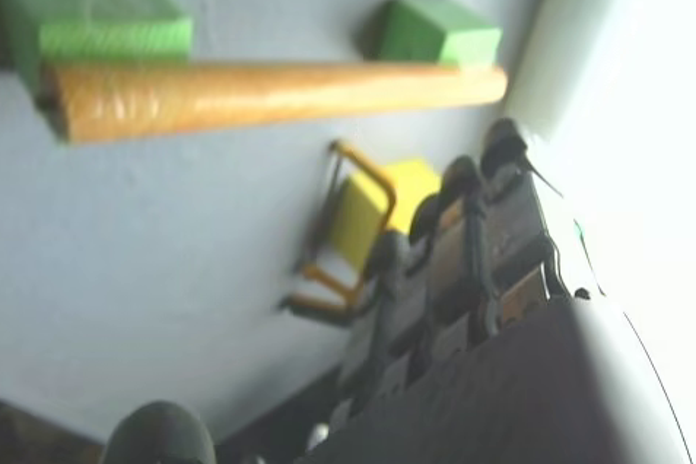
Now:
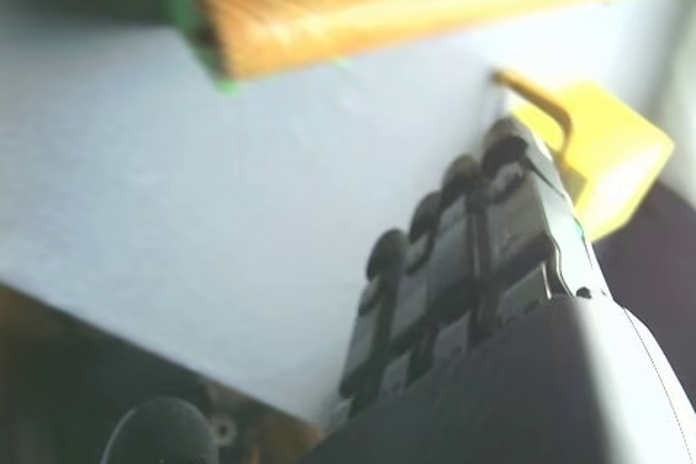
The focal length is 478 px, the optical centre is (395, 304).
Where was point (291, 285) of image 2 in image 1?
[120, 317]
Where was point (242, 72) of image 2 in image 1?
[82, 137]
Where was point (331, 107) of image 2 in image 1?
[176, 155]
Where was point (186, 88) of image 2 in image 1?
[21, 124]
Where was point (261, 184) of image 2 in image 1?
[95, 218]
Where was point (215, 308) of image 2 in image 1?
[29, 338]
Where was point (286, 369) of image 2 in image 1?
[108, 405]
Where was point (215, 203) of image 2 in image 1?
[40, 233]
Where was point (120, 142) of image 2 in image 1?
out of view
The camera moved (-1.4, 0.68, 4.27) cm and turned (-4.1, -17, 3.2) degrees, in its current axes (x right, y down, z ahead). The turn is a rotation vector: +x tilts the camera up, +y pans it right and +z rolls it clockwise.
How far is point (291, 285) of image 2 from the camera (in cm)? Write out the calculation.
Same point in image 1: (120, 317)
Lens distortion: small
Corrected for the turn = (120, 317) rotated by (4.1, 17, -3.2) degrees = (286, 293)
Disparity in y = 293 - 285 = 8 px, too small to triangulate
Estimated depth: about 42.6 cm
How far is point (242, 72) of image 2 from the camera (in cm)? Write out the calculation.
Same point in image 1: (82, 137)
Lens distortion: small
Corrected for the turn = (82, 137) rotated by (4.1, 17, -3.2) degrees = (243, 135)
Disparity in y = 135 - 72 = 63 px
Pixels from centre = 135 - 304 = -169 px
Depth = (focal length * move down - pixels from centre * move ahead) / disparity = (478 * 0.68 - (-169) * 4.27) / 63 = (325.04 - (-721.63)) / 63 = 1046.67 / 63 = 16.6 cm
